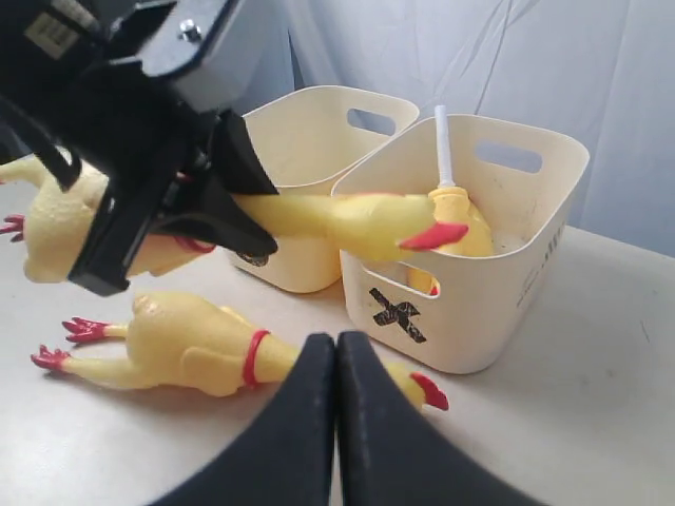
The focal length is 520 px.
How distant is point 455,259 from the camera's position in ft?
1.224

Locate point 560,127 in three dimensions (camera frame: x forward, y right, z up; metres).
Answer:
(0.717, 0.307, 0.143)

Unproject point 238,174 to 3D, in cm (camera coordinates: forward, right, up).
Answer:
(27.1, -5.1, 3.0)

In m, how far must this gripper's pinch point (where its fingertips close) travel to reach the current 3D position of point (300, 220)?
0.145

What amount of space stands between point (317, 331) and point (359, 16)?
0.572 meters

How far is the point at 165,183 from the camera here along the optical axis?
0.232 meters

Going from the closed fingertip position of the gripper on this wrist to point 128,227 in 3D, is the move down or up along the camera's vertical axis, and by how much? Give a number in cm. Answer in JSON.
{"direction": "up", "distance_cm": 3.4}

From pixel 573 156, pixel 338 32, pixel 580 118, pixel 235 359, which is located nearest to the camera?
pixel 235 359

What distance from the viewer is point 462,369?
0.451 m

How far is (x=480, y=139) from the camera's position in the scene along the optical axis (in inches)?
23.05

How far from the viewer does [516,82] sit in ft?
2.393

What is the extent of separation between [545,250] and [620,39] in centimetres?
32.2

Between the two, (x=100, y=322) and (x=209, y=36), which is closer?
(x=209, y=36)

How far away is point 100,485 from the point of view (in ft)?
1.298

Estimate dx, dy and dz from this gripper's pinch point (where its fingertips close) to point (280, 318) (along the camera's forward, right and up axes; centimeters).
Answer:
(41.1, -5.7, -5.8)

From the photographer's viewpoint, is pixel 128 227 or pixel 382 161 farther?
pixel 382 161

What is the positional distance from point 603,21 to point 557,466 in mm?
506

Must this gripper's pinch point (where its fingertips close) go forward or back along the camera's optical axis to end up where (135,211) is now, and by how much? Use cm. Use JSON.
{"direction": "forward", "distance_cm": 10.6}

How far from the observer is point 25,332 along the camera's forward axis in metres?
0.535

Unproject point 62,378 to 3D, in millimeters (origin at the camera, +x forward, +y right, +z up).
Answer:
(483, -251, -136)

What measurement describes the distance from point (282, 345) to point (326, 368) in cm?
33.3

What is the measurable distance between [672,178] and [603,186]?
0.082 meters

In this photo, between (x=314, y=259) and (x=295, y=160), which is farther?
(x=295, y=160)

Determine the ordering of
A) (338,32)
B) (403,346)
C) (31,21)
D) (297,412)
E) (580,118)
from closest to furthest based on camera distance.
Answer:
(297,412), (31,21), (403,346), (580,118), (338,32)

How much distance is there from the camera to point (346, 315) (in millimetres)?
529

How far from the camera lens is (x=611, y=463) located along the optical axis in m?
0.387

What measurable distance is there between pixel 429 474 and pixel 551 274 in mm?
545
